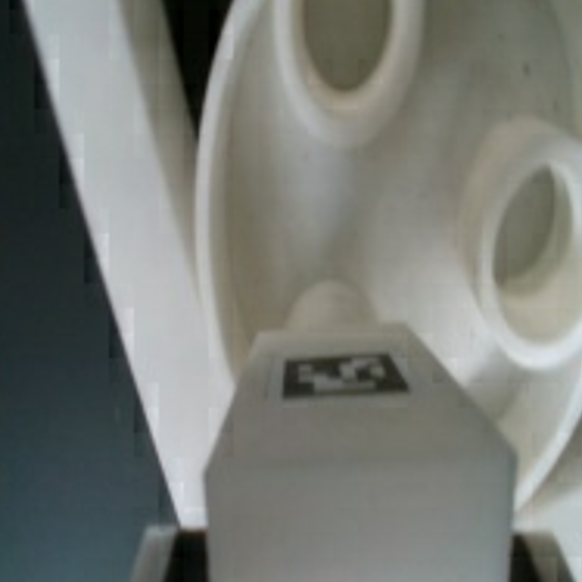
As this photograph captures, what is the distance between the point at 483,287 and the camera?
0.401 feet

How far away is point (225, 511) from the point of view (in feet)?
0.213

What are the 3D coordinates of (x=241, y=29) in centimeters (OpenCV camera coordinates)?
(-1.1, -3.4, 11.5)

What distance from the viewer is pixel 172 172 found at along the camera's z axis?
4.96 inches

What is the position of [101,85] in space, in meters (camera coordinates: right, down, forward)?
(-0.044, -0.027, 0.117)

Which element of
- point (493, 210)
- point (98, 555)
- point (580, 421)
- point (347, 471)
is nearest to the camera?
point (347, 471)

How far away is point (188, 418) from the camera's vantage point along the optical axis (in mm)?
131

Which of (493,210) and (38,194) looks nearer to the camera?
(493,210)

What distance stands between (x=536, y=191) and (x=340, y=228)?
5.4 cm

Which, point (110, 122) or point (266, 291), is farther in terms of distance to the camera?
point (266, 291)

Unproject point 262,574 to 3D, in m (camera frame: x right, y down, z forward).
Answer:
(-0.004, 0.021, 0.066)

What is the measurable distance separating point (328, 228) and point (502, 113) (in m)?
0.049

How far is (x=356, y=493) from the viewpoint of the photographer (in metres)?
0.065

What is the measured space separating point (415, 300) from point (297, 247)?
0.116 feet

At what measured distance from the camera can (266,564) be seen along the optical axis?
66 millimetres

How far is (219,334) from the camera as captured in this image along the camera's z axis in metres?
0.127

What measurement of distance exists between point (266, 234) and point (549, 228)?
0.078 m

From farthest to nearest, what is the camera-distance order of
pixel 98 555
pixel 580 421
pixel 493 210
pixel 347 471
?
pixel 98 555 → pixel 580 421 → pixel 493 210 → pixel 347 471

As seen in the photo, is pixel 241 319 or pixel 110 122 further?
pixel 241 319

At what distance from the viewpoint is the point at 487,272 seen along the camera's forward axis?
12.1 cm

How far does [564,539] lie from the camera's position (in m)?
0.126

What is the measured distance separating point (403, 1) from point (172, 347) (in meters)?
0.076

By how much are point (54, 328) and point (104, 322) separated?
16mm
